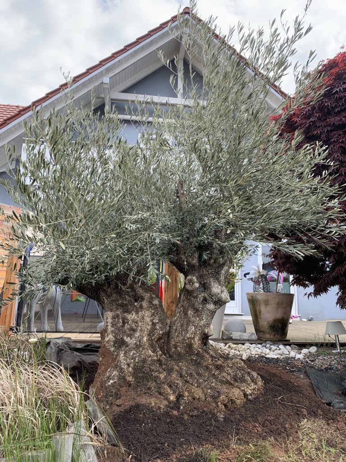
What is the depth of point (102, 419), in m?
2.322
